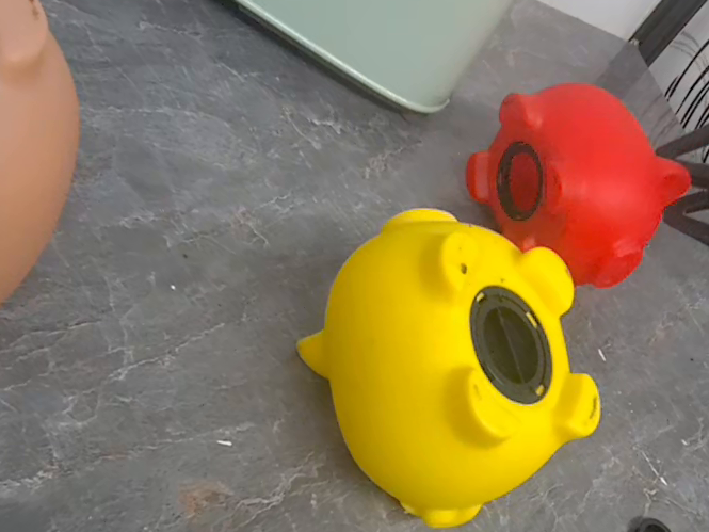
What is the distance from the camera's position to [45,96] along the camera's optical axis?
23.9cm

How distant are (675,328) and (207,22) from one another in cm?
37.9

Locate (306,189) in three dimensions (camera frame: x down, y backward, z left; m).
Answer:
(-0.036, -0.416, 0.022)

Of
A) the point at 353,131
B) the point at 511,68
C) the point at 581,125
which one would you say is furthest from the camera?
the point at 511,68

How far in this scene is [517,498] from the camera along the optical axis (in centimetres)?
35.2

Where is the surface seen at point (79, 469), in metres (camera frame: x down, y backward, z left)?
(0.069, -0.267, 0.095)

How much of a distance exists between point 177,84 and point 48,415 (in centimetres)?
19.4

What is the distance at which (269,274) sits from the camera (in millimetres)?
365

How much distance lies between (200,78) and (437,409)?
245 millimetres

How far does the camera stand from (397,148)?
480mm

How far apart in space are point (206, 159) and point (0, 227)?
0.563ft

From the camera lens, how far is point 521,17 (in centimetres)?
71.0

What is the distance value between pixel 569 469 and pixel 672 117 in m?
0.539

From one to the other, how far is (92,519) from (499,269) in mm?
171

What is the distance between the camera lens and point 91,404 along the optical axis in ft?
0.933

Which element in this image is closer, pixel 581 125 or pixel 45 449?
pixel 45 449

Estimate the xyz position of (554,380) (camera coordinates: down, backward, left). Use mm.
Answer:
(43, -280, -82)

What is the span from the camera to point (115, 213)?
34.4 centimetres

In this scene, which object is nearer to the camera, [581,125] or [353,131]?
[581,125]

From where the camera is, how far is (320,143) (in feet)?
1.458

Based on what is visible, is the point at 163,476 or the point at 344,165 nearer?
the point at 163,476

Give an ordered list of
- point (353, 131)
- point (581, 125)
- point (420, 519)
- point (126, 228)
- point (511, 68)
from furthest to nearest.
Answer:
point (511, 68) → point (353, 131) → point (581, 125) → point (126, 228) → point (420, 519)

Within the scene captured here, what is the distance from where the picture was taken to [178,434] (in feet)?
0.959
